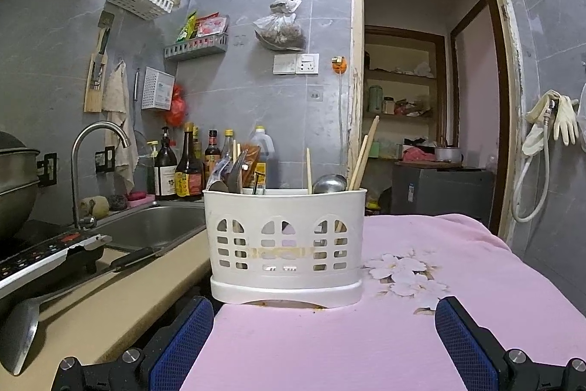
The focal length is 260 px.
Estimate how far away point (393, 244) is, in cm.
49.1
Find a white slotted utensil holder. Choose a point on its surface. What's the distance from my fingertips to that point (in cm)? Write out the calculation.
Where the fingertips would meet: pixel (321, 292), depth ≈ 13.1 cm
White slotted utensil holder: pixel (285, 244), depth ≈ 27.2 cm
Ahead = object depth - fingertip depth = 27.2 - 13.1 = 14.1 cm
Right of the fingertips ≈ -3.8 cm
Down from the fingertips ≈ -1.2 cm
Straight-line distance = sqrt(ahead^2 + right^2 + down^2) = sqrt(14.1^2 + (-3.8)^2 + (-1.2)^2) = 14.7 cm
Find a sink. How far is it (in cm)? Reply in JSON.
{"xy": [148, 228], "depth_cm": 71.6}
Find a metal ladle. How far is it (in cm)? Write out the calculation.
Pixel: (329, 184)
Edges: (313, 185), (347, 181)
Size in pixels = sqrt((347 - 313)^2 + (185 - 181)^2) = 34 px
Real size ≈ 4.3 cm
Depth = focal length * real size / size in pixels = 260 * 4.3 / 34 = 32.9 cm
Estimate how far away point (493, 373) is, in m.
0.058
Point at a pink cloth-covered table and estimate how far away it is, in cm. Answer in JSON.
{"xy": [342, 376], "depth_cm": 18.7}
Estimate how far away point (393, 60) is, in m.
1.993
